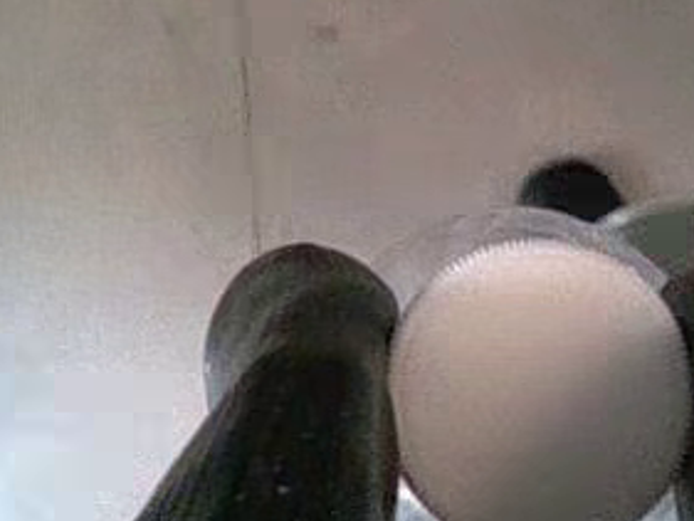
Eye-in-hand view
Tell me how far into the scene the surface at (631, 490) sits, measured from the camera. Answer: 9 centimeters
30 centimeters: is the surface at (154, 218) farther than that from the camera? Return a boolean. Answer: True
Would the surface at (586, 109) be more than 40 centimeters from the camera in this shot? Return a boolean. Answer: True
